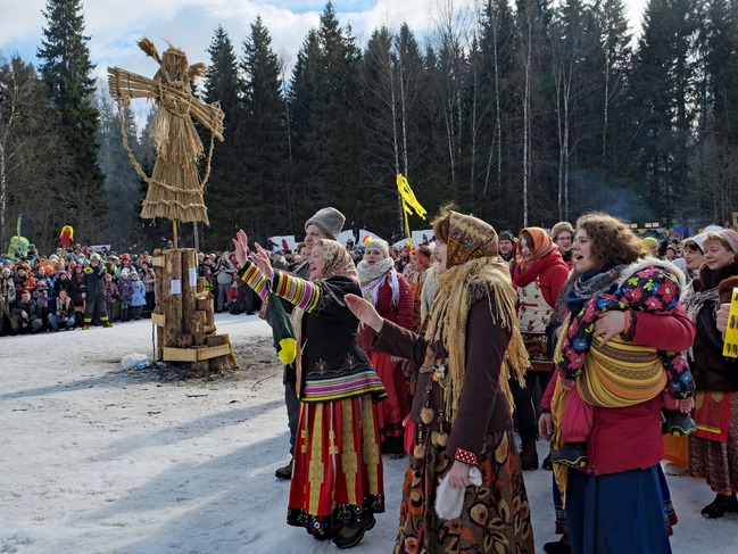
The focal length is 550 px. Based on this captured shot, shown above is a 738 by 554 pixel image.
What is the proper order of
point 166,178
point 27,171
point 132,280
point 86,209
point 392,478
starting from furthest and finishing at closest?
point 86,209 → point 27,171 → point 132,280 → point 166,178 → point 392,478

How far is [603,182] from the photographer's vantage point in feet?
98.7

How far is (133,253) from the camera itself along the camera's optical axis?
3428cm

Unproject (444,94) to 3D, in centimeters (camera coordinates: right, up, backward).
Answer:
(412, 997, -3011)

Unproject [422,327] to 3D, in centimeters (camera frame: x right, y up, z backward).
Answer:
(33, -30, -335)

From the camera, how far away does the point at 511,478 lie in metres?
2.45

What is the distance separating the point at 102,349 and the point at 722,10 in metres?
38.8

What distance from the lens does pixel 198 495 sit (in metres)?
4.33

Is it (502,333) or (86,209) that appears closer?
(502,333)

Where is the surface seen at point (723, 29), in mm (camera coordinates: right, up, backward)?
(21280, 14865, -32635)

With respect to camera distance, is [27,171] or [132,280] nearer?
[132,280]

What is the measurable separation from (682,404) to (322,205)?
98.3ft

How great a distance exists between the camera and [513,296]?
247 centimetres

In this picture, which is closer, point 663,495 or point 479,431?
point 479,431

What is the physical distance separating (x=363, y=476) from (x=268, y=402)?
3.95 meters

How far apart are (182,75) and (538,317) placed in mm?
6467

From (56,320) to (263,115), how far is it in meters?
23.7

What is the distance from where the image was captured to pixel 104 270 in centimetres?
1471

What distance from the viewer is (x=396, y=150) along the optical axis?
26.9 meters

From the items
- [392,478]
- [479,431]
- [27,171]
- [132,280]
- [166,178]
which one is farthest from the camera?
[27,171]

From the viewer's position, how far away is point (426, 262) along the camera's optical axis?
19.3 feet

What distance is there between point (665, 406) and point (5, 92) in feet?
102

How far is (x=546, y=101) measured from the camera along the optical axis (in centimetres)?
2891
